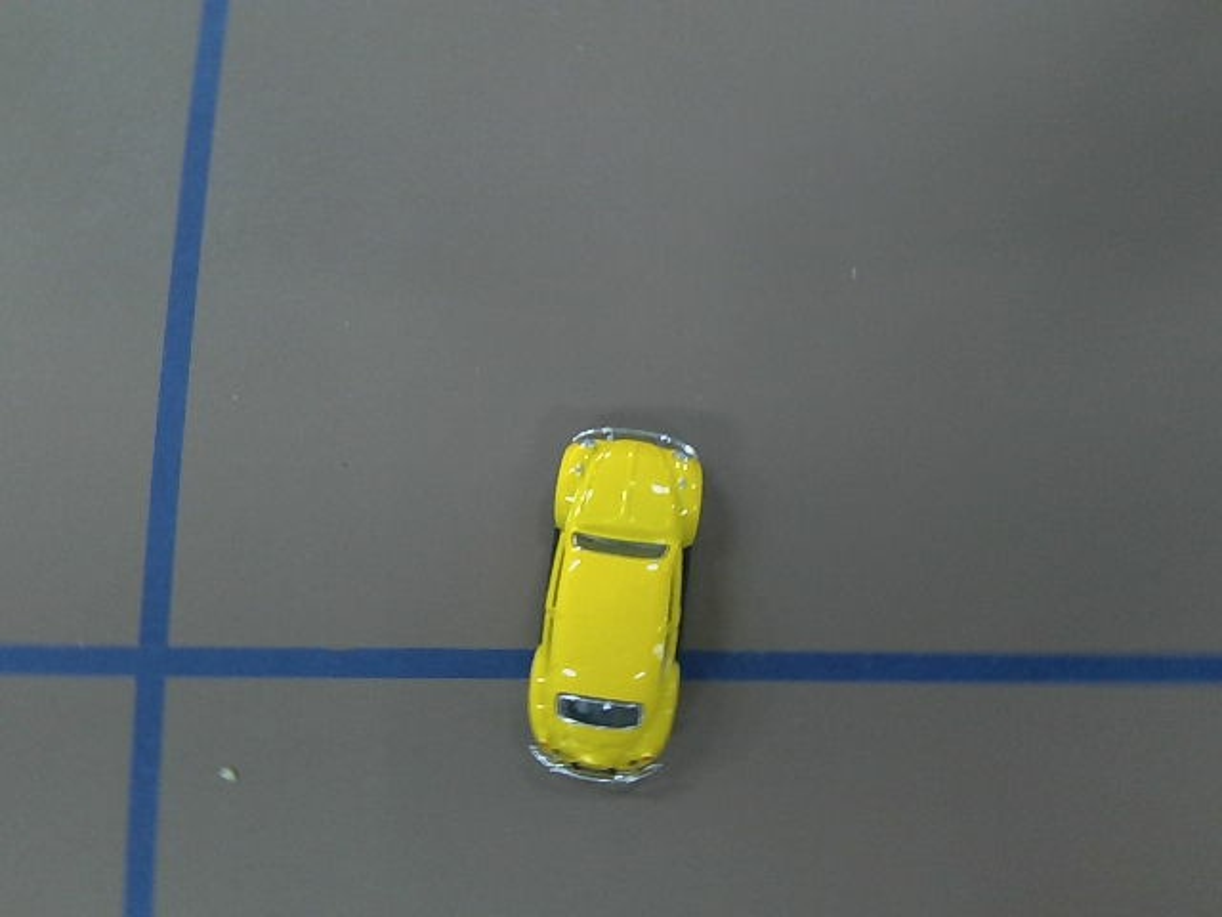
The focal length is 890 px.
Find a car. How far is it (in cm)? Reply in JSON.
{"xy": [631, 486], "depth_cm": 28.3}
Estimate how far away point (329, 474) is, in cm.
30.9
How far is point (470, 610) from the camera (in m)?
0.302
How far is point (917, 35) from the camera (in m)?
0.331
